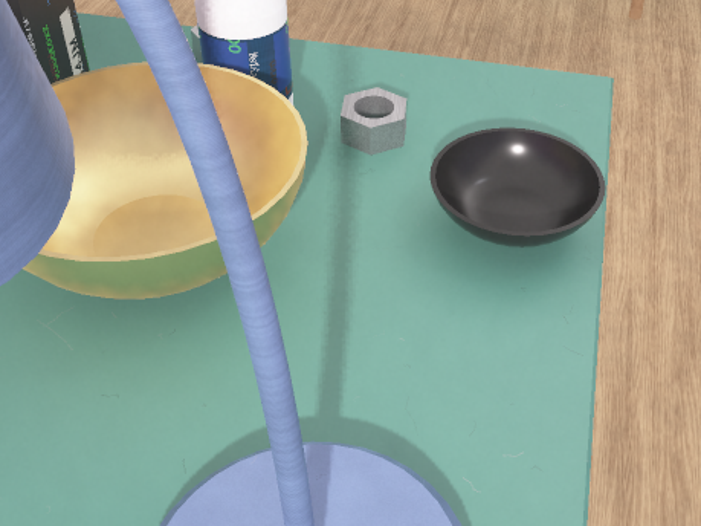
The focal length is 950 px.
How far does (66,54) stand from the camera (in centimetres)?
60.8

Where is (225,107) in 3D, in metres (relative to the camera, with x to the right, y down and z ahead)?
(-0.071, -0.088, 0.541)

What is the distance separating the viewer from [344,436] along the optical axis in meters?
0.421

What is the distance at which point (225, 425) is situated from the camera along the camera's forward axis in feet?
1.400

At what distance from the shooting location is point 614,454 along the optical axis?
4.019ft

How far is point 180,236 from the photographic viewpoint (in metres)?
0.514

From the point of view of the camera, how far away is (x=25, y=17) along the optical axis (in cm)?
55.4

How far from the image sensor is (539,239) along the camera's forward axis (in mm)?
478

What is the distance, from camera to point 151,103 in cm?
54.7

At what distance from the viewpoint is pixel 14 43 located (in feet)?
0.848

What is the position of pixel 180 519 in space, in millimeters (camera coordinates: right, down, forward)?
(-64, 98, 373)

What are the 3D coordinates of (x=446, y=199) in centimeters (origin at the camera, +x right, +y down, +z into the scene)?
(5.3, -3.5, 51.6)
